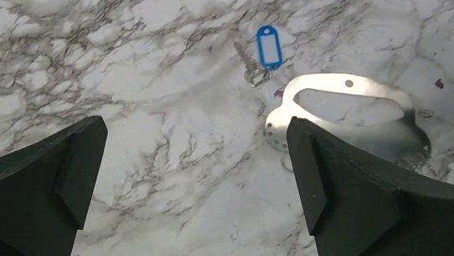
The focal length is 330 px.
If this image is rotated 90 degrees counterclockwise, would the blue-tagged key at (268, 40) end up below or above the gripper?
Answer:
Above
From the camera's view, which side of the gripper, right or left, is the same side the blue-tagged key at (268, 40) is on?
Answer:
Right
